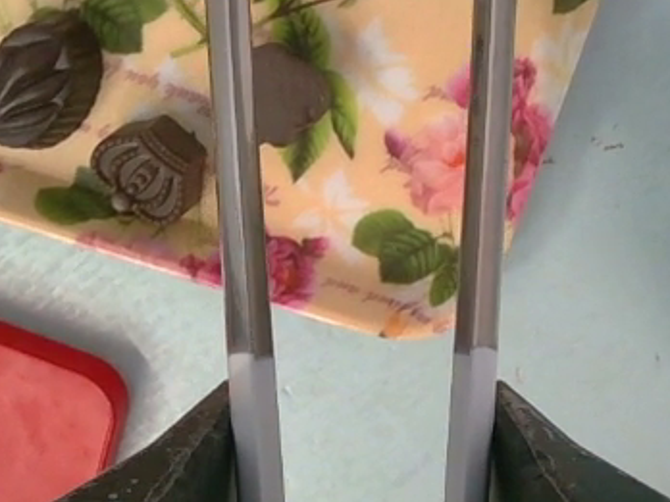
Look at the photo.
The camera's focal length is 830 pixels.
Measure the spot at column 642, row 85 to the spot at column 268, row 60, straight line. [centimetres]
9.0
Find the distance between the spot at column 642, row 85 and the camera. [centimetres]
20.1
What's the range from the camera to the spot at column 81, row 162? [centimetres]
22.2
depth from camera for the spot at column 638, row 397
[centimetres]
22.2
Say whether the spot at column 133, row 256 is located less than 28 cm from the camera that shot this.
yes
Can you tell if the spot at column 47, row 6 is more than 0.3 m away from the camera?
no
